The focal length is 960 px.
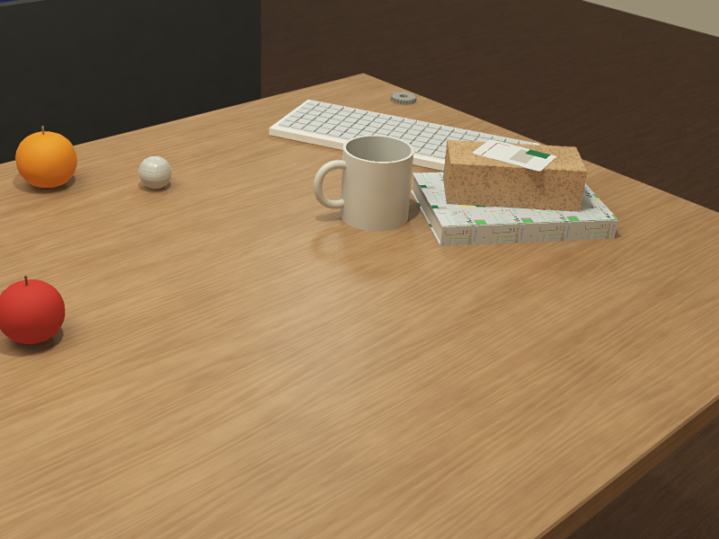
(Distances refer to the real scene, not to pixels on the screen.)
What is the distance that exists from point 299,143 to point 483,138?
0.843ft

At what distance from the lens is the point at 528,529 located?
0.709m

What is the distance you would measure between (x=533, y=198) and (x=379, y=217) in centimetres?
18.3

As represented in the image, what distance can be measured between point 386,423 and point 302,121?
2.133 feet

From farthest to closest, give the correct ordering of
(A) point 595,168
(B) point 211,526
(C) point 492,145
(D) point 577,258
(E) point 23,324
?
(A) point 595,168, (C) point 492,145, (D) point 577,258, (E) point 23,324, (B) point 211,526

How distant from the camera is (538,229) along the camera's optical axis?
3.611ft

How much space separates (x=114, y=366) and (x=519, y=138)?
29.51 inches

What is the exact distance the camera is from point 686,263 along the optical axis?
1.083m

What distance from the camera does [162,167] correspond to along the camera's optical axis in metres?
1.155

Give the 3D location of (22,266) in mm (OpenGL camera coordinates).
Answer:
(-352, 3, -999)

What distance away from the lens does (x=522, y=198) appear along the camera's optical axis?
44.07 inches

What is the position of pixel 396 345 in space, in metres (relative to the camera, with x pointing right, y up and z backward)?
(0.036, -0.072, -0.910)

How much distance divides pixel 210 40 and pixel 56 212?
2.329 feet

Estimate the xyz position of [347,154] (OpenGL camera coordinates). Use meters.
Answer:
(-0.014, 0.131, -1.085)

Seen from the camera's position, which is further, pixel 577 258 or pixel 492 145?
pixel 492 145

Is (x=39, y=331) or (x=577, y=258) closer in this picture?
(x=39, y=331)

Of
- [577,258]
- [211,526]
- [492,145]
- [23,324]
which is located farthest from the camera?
[492,145]

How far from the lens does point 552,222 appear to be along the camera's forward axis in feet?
3.610

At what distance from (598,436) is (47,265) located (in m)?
0.583

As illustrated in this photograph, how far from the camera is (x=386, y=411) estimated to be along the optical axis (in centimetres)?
82.1

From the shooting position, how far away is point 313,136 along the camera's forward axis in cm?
131.8

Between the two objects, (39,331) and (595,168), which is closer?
(39,331)

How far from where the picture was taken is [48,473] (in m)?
0.733
